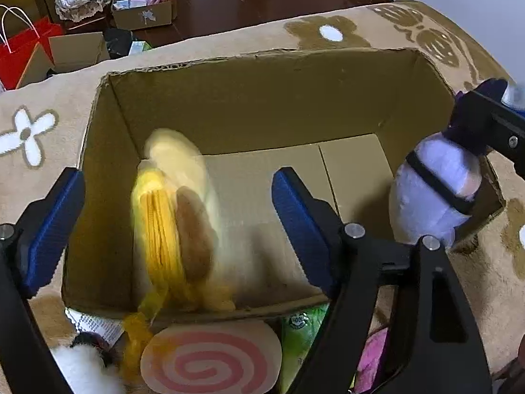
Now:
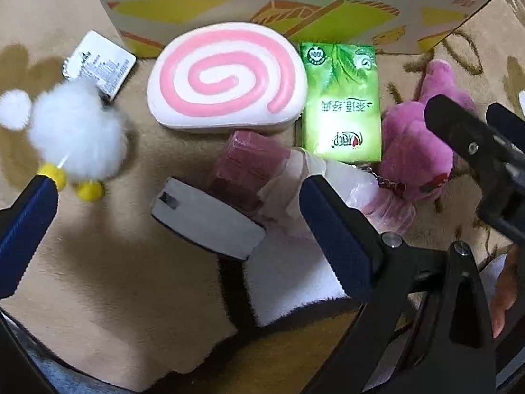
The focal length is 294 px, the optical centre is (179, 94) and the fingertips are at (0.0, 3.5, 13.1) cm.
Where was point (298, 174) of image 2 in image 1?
out of view
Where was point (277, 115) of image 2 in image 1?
[251, 393]
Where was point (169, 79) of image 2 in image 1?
[159, 365]
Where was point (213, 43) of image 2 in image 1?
[196, 343]
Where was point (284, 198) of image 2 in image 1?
out of view
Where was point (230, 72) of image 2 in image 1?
[210, 365]
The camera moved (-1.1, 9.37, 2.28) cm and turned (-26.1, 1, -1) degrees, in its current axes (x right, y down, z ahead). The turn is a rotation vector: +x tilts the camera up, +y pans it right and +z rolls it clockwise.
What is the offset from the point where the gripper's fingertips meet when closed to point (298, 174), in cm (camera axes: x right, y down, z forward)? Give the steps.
In image 1: out of view, so can't triangulate
Depth ≈ 13.3 cm
Right of the camera ≈ 5.9 cm
Down from the camera ≈ 4.0 cm
From the fingertips = (right, down, depth) − fingertips = (5.9, 4.0, 13.3) − (0.0, 3.5, 13.1) = (5.9, 0.5, 0.2) cm
Between the fingers? no
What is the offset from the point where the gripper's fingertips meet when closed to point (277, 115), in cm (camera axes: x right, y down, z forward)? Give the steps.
In image 1: (251, 393)
Lens distortion: too large to triangulate
Depth ≈ 12.5 cm
Right of the camera ≈ 4.4 cm
Down from the camera ≈ 0.9 cm
From the fingertips = (right, down, depth) − fingertips = (4.4, 0.9, 12.5) − (0.0, 3.5, 13.1) = (4.4, -2.6, -0.6) cm
Between the fingers? no
